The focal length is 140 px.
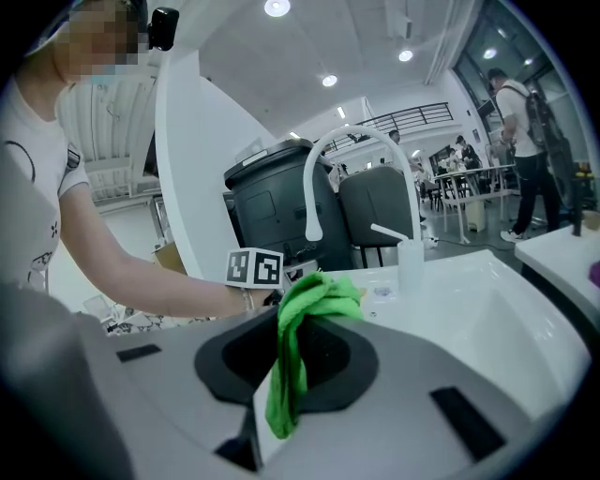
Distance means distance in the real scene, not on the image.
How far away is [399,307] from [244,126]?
305.6 cm

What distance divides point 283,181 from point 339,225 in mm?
329

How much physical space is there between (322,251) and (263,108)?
527.7cm

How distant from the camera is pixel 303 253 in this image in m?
0.662

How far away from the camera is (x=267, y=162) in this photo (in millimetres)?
591

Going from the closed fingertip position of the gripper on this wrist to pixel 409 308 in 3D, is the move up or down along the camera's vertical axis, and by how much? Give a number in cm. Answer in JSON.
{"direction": "down", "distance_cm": 8.6}

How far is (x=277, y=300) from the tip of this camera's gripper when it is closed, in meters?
0.157

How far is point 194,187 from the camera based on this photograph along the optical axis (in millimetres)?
532

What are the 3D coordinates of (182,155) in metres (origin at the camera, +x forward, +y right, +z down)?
(0.481, -0.493, -0.375)

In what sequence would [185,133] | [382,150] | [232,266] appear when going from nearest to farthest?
[232,266] < [185,133] < [382,150]

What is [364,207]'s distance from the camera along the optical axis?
0.674m

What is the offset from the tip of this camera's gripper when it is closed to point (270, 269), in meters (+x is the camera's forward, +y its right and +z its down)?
(0.122, -0.030, -0.003)

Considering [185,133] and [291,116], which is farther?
[291,116]

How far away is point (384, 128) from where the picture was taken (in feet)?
11.497

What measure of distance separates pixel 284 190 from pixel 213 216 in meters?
0.350

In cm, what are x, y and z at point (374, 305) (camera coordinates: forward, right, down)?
(26.6, 17.7, 14.4)

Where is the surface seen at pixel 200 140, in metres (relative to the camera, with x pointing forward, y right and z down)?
(0.556, -0.471, -0.503)

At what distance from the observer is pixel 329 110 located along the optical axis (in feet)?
13.229

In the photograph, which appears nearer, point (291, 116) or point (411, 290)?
point (411, 290)

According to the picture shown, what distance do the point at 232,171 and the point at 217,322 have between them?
694 millimetres

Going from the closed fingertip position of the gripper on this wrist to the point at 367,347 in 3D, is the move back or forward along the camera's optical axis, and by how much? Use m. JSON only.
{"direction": "back", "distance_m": 0.059}

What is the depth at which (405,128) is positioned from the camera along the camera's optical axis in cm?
312.1

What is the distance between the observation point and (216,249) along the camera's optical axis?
59.3 centimetres

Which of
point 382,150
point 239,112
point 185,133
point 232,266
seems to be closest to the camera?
point 232,266

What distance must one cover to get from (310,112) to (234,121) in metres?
3.683

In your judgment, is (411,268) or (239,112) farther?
(239,112)

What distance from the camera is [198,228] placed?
535 millimetres
